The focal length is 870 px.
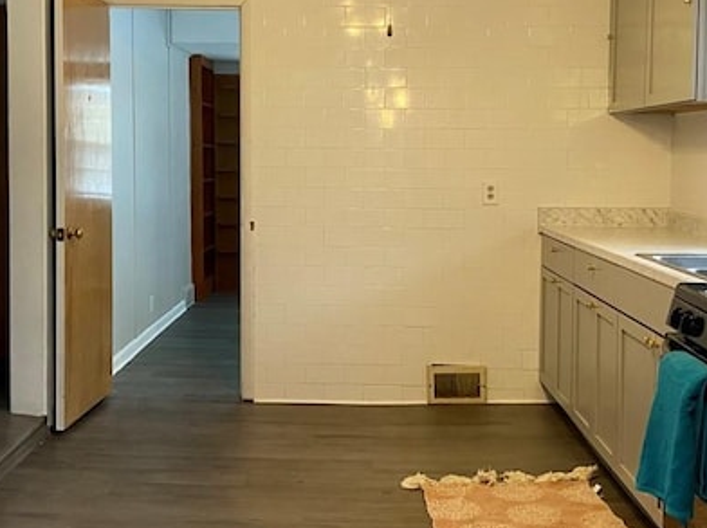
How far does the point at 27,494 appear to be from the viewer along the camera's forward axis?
339cm

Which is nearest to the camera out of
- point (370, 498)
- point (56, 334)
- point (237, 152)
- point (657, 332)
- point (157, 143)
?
point (657, 332)

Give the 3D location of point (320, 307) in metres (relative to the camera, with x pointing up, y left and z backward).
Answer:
(-0.23, 0.18, -4.74)

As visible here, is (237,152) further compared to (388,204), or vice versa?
(237,152)

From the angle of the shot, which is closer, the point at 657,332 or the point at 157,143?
the point at 657,332

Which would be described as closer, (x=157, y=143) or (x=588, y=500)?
(x=588, y=500)

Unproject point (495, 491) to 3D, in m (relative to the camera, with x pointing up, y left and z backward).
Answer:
(-0.89, -0.55, -3.53)

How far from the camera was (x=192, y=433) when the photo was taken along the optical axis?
4185mm

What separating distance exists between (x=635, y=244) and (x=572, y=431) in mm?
1025

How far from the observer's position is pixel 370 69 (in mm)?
4587

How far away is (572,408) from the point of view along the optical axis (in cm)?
408

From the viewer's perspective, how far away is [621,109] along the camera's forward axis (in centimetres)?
440

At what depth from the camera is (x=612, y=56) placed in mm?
4535

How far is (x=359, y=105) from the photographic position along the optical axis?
15.1ft

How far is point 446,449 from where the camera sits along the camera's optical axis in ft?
13.2

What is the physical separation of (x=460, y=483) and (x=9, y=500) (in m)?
1.76

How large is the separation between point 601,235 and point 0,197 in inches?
133

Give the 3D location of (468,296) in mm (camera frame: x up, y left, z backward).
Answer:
(-171, -611, -4740)

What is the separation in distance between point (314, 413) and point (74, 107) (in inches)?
77.3

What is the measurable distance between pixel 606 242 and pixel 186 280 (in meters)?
4.72

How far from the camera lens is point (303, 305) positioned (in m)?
4.74

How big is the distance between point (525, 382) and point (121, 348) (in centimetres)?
251

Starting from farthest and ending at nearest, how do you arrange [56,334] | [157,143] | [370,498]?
[157,143]
[56,334]
[370,498]
